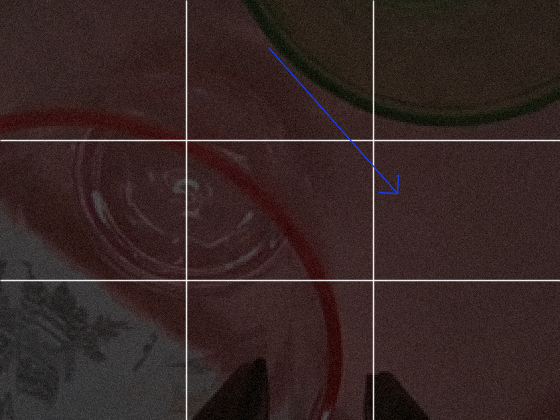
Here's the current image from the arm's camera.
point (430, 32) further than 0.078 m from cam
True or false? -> true
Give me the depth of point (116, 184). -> roughly 0.214 m
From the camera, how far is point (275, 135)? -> roughly 0.210 m
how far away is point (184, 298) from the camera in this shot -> roughly 0.226 m
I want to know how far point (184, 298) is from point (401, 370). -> roughly 0.069 m
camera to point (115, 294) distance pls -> roughly 0.228 m
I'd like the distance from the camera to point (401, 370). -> roughly 0.232 m
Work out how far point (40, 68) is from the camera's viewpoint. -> roughly 0.208 m
